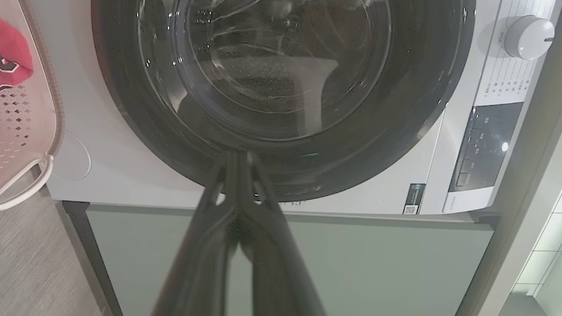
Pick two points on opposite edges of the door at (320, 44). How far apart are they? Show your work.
True size ≈ 48.8 cm
Opposite edges: (96, 44), (470, 44)
Apparent size = 470 - 96 = 374 px
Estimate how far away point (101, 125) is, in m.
0.567
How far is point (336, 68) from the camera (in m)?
0.486
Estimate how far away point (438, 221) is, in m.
0.615
